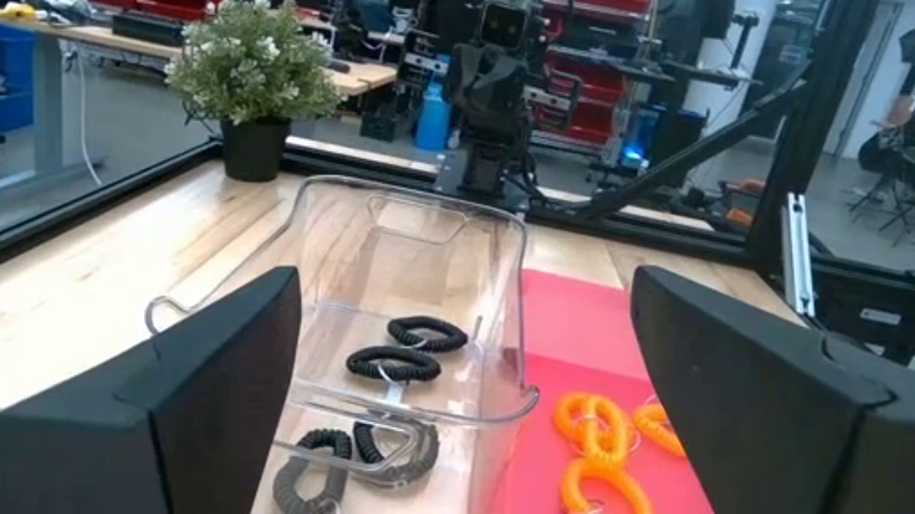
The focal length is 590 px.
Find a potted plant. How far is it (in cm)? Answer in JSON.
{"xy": [246, 74], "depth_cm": 66.1}
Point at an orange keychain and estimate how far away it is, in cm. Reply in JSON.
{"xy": [583, 469], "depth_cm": 34.5}
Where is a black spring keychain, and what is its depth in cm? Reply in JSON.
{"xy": [323, 439], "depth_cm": 34.0}
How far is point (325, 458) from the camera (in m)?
0.321
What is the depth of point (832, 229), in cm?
331.6
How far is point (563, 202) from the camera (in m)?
0.825
